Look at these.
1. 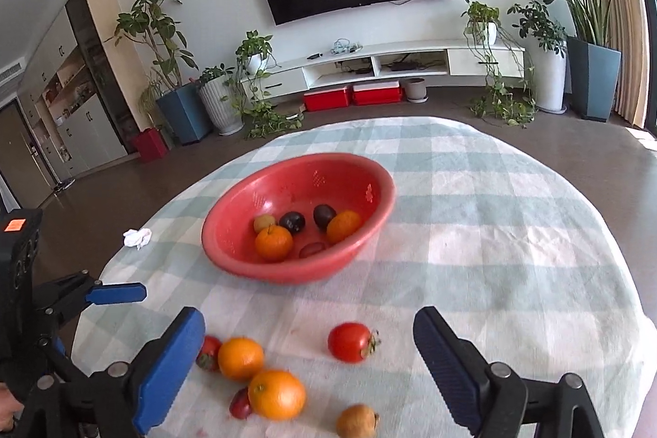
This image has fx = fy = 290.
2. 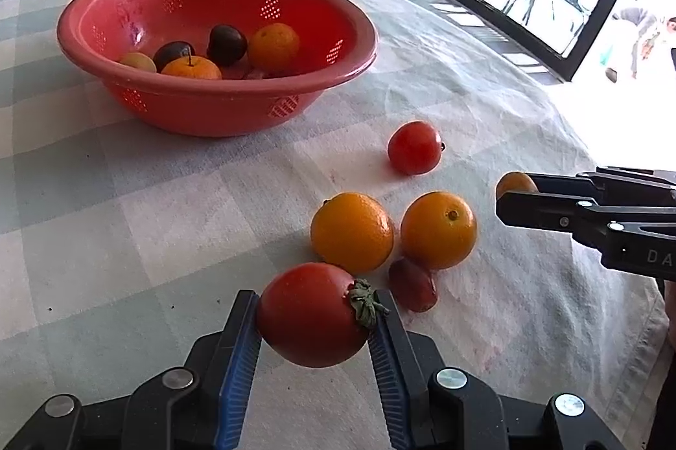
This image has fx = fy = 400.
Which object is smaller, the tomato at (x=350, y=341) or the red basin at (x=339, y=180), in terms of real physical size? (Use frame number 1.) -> tomato
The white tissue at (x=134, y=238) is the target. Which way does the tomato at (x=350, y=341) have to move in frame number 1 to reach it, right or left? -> left
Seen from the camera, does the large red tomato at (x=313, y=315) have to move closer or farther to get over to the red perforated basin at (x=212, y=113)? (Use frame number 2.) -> farther
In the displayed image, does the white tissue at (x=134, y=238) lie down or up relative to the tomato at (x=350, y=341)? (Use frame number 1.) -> up
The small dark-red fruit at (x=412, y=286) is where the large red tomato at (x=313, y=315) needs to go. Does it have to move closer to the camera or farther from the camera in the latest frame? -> farther
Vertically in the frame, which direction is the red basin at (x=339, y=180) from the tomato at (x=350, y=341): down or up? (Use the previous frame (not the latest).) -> up
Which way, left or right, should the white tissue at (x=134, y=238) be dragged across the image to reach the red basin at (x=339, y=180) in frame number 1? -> right
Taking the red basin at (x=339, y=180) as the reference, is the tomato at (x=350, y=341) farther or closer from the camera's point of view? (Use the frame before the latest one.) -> closer
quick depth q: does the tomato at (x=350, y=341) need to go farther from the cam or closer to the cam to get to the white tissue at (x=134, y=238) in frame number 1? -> farther
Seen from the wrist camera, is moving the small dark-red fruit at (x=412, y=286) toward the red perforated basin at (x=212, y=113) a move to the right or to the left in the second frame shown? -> left
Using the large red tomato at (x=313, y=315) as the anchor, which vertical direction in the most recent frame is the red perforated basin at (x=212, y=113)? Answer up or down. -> up
